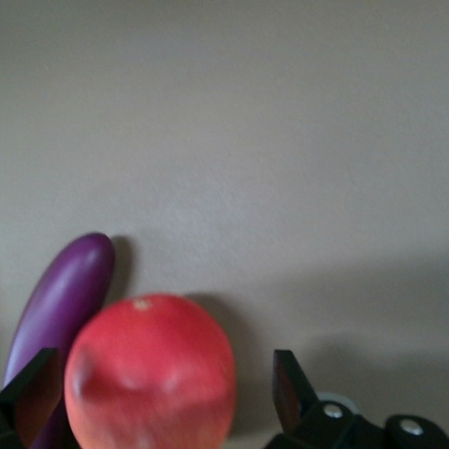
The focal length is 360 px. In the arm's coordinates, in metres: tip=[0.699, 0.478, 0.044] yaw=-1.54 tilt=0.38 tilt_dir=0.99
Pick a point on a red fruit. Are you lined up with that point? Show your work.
Red fruit: pixel (151, 371)
Where the gripper would land: (170, 357)
Error right in the picture ~ 0.001 m
Error up in the picture ~ 0.001 m
Picture right, in the arm's axes = (cos(yaw), sin(yaw)) = (cos(-1.54), sin(-1.54)) = (0.031, -1.000)
Picture up, in the arm's axes = (-sin(yaw), cos(yaw)) = (1.000, 0.031)
Move = error right * picture right + error up * picture up = 0.001 * (0.031, -1.000) + 0.001 * (1.000, 0.031) = (0.001, -0.001) m
Target = tip + move = (0.699, 0.478) + (0.001, -0.001) = (0.700, 0.477) m
Length of the move = sqrt(0.001**2 + (-0.001)**2) = 0.001 m
Lined up (within 0.02 m)? 0.001 < 0.02, so yes
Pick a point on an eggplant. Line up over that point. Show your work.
Eggplant: pixel (70, 292)
Where the gripper would land: (170, 357)
Error right in the picture ~ -0.060 m
Error up in the picture ~ 0.028 m
Picture right, in the arm's axes = (cos(yaw), sin(yaw)) = (cos(-1.54), sin(-1.54)) = (0.031, -1.000)
Picture up, in the arm's axes = (-sin(yaw), cos(yaw)) = (1.000, 0.031)
Move = error right * picture right + error up * picture up = -0.060 * (0.031, -1.000) + 0.028 * (1.000, 0.031) = (0.026, 0.061) m
Target = tip + move = (0.699, 0.478) + (0.026, 0.061) = (0.725, 0.539) m
Length of the move = sqrt(0.026**2 + 0.061**2) = 0.066 m
Lined up to begin with (within 0.02 m)? 0.066 >= 0.02, so no
